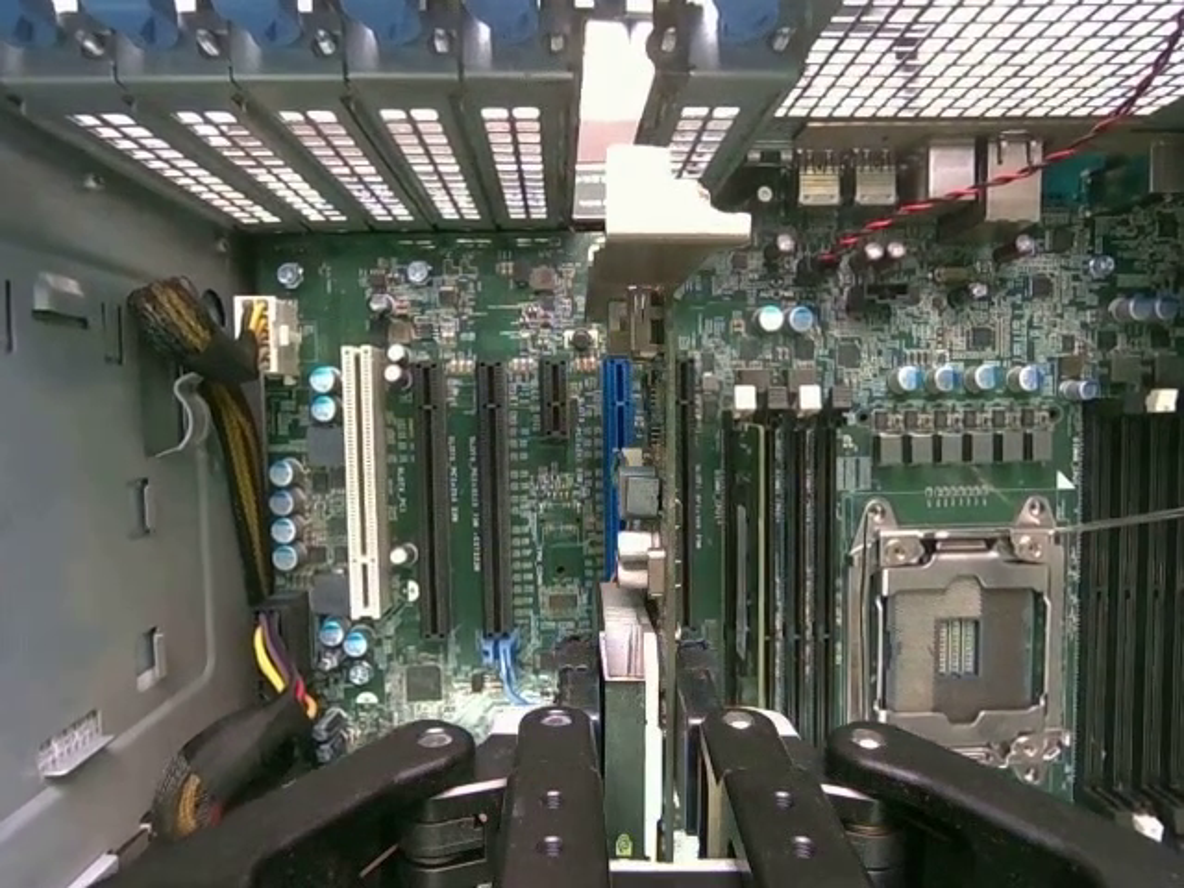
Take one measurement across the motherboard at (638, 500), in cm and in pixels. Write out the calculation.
Real size ≈ 26.9 cm
Edges: (272, 506), (1077, 494)
Size in the image = √((1077 - 272)² + (506 - 494)²) = 805 px
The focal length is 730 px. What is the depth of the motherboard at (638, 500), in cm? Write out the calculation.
Depth = focal length × real size / size in the image = 730 × 26.9 / 805 = 24.4 cm
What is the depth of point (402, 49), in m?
0.129
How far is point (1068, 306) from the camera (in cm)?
24.5
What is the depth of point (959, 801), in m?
0.087
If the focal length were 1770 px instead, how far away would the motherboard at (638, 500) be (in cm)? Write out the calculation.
Depth = focal length × real size / size in the image = 1770 × 26.9 / 805 = 59.1 cm
